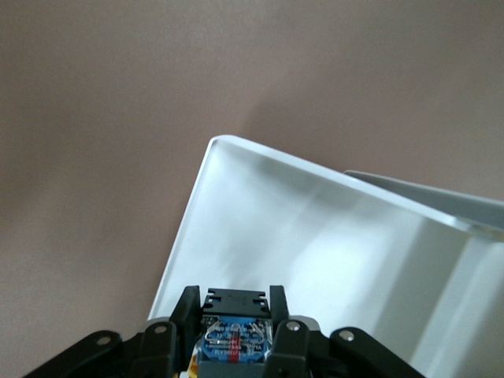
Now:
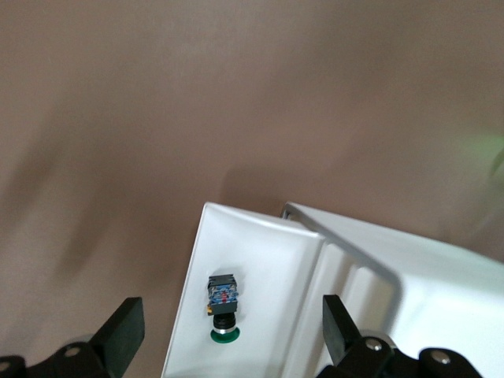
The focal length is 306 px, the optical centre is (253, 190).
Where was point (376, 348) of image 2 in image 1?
on the gripper
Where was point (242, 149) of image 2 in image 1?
[282, 73]
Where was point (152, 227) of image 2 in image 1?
[113, 191]
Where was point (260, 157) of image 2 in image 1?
[309, 93]
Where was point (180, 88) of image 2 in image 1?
out of view
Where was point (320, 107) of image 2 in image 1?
[415, 21]
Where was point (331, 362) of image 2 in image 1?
on the gripper
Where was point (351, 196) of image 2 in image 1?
[441, 178]
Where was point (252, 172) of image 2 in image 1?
[293, 115]
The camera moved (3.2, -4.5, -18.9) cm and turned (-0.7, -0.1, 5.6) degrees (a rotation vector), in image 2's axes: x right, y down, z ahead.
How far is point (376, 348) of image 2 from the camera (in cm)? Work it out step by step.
In image 1: it moves with the camera, so can't triangulate
Depth by eye ≈ 10.1 cm
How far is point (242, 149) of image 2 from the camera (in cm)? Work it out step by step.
In image 1: (282, 73)
Lens distortion: small
Without the rotation = (282, 73) rotated by (0.7, 0.1, -5.6) degrees = (271, 66)
Disparity in y = 66 - 149 = -83 px
Pixels from centre = 66 - 190 = -124 px
Depth = (focal length * move down - pixels from centre * move ahead) / disparity = (306 * (-4.5) - (-124) * (-18.9)) / (-83) = (-1377 - 2343.6) / (-83) = -3720.6 / (-83) = 44.8 cm
